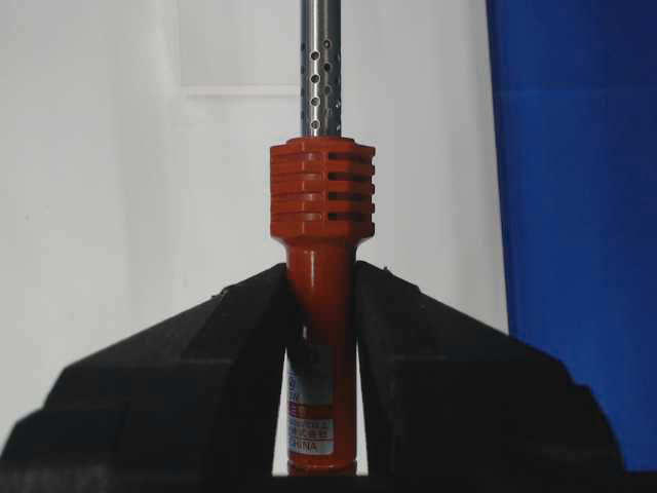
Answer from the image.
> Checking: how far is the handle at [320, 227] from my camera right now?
Roughly 14.6 cm.
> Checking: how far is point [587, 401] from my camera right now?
Roughly 7.5 cm.
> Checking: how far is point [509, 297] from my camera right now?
Roughly 31.2 cm.
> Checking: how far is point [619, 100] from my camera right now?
Roughly 32.7 cm.
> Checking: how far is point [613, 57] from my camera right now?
Roughly 32.6 cm.
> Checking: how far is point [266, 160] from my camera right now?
Roughly 28.6 cm.
